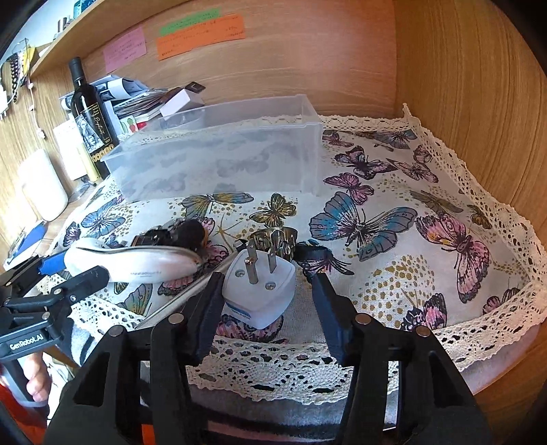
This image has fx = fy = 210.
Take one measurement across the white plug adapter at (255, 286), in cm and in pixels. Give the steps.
True size ≈ 3.8 cm
Endpoints: (227, 272), (289, 303)
Apparent size = sqrt((289 - 227)^2 + (303 - 272)^2) = 69 px
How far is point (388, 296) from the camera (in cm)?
10.7
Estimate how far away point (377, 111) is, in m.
0.37
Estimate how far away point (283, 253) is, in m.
0.13
